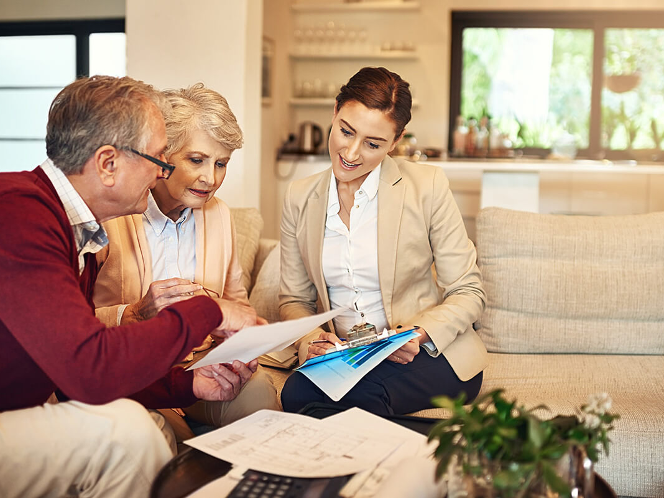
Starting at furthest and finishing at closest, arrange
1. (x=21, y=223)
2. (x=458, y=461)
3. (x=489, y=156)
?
(x=489, y=156) > (x=21, y=223) > (x=458, y=461)

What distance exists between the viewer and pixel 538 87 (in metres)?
6.01

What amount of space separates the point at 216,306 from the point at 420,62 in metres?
5.09

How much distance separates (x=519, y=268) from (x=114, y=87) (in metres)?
1.48

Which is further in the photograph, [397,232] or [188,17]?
[188,17]

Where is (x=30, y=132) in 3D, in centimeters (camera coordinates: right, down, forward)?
(-255, -99, 614)

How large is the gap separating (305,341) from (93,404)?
86cm

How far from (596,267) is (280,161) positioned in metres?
3.68

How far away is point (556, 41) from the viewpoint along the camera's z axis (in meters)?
5.95

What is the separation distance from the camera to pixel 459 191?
5932 millimetres

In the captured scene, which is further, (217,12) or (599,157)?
(599,157)

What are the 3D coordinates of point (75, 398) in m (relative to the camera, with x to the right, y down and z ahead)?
(-0.42, 0.24, 1.18)

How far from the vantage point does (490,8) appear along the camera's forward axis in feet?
19.4

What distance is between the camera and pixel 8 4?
594 cm

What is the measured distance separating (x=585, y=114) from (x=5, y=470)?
561cm

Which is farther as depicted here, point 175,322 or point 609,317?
point 609,317

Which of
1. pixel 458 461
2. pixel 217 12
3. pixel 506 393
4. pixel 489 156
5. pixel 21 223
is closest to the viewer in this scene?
pixel 458 461

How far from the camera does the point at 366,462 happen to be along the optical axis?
3.94 feet

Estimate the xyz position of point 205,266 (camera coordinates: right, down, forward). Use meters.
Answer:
(-0.34, 0.05, 1.92)

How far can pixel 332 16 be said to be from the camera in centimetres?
602

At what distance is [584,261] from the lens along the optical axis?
7.77 feet

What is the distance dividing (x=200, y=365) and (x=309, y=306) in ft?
2.50

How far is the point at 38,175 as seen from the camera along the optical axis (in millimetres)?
1356
